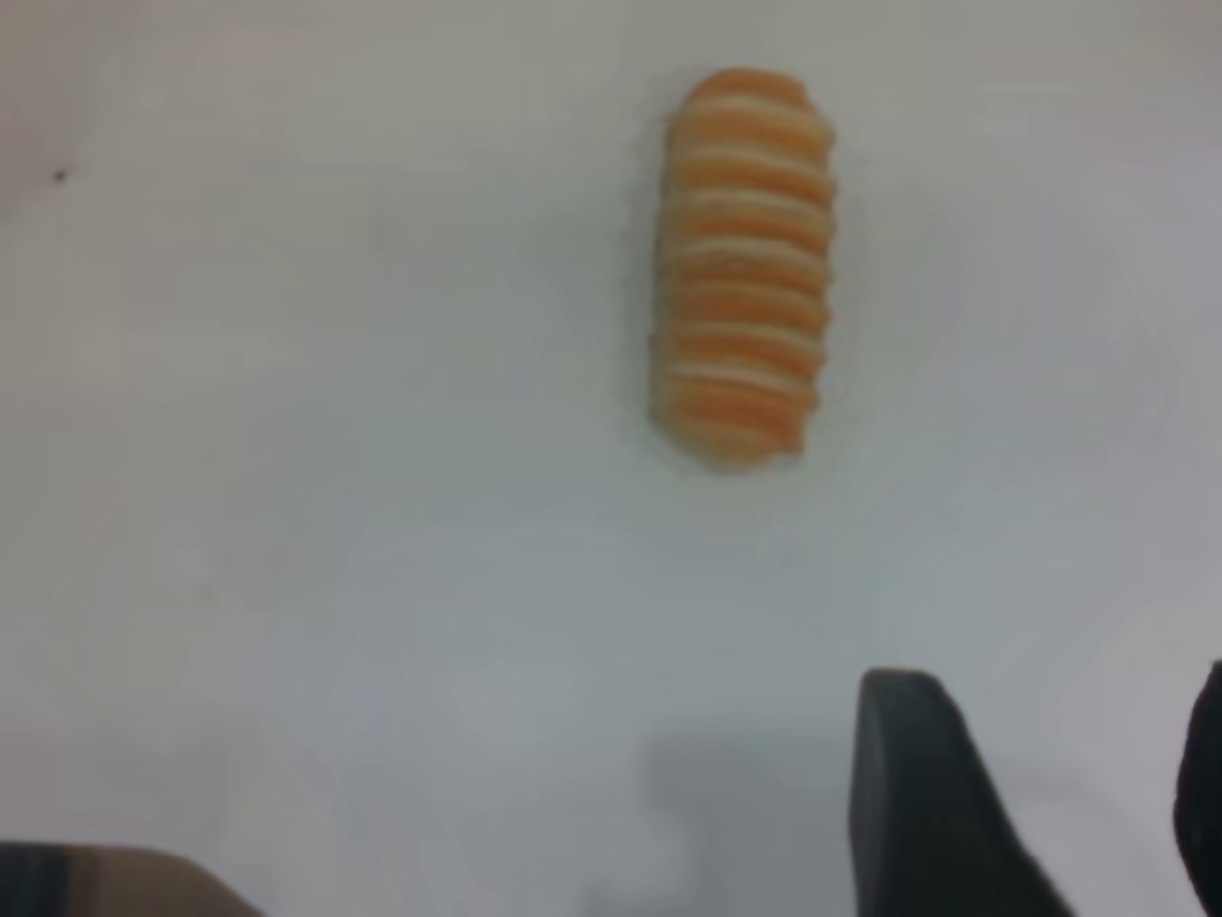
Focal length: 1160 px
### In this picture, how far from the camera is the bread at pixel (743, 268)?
~39.2cm.

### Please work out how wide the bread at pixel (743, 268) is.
~6.1cm.

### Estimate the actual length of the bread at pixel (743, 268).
~14.5cm.

